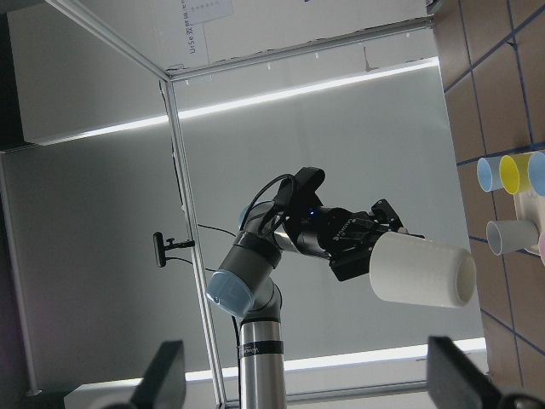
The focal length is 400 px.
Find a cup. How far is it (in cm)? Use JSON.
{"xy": [507, 236], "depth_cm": 84.9}
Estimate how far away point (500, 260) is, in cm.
107.4
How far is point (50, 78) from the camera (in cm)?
275.6
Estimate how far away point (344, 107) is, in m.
2.49
